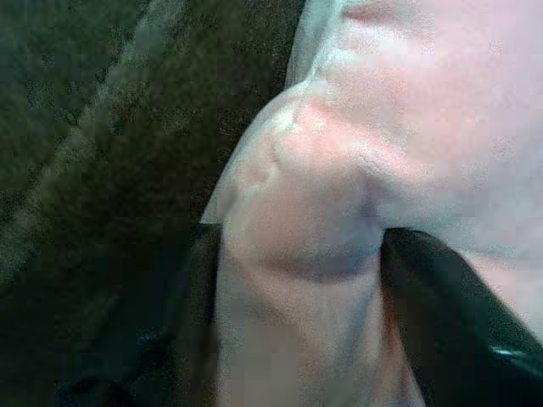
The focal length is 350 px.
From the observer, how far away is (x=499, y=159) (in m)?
0.085

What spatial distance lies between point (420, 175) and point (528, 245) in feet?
0.151

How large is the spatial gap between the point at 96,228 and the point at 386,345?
8.2 centimetres

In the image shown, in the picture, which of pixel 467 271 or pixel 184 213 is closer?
pixel 467 271

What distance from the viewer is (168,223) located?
9.9cm

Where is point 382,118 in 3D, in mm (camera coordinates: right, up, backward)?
(25, 20, -80)

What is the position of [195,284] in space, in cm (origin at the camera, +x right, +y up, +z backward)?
(-1.7, -1.7, -7.3)

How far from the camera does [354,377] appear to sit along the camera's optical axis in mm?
85

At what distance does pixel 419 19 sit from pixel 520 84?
29mm

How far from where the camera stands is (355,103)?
0.080 m

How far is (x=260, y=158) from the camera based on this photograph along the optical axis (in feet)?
0.276

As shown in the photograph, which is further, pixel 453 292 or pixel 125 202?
pixel 125 202

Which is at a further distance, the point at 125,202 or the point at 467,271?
the point at 125,202

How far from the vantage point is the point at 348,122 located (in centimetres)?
7.9

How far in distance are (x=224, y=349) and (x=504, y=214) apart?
81 mm

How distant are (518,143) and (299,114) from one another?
0.055 meters

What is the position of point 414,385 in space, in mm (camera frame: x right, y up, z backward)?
(36, -47, -89)

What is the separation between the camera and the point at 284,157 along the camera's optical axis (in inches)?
3.10

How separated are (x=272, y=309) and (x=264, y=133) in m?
0.043

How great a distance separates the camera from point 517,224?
0.094 m

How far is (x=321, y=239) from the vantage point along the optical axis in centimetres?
7.9
